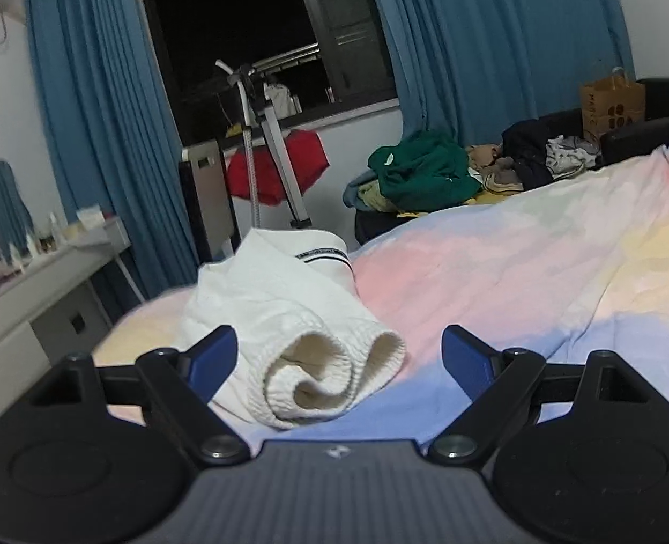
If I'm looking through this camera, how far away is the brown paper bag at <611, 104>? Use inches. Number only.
53.8
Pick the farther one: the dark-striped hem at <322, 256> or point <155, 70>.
point <155, 70>
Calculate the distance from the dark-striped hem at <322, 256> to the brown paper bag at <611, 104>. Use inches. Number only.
64.4
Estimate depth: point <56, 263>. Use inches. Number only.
53.2
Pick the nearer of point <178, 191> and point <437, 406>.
point <437, 406>
